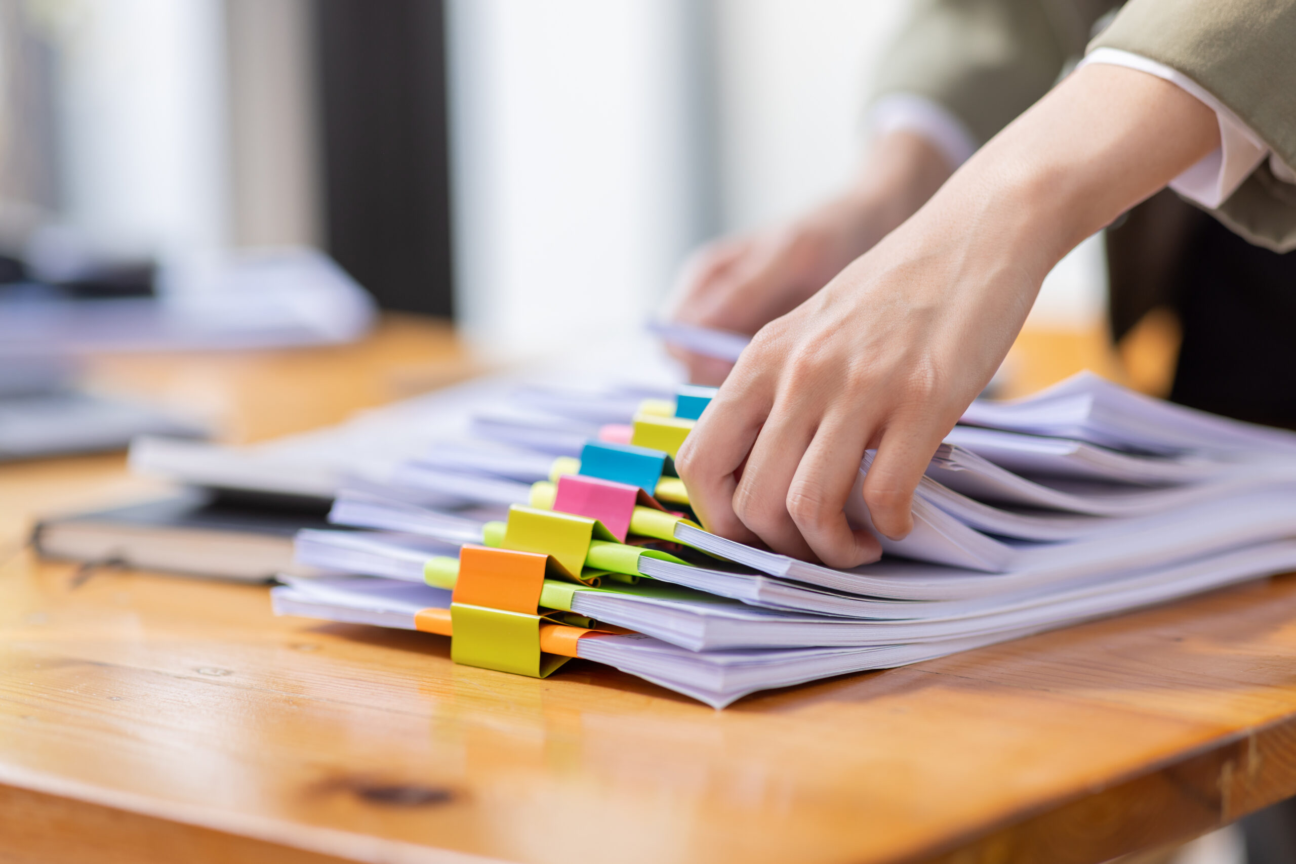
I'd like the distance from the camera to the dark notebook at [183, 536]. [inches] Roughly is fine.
26
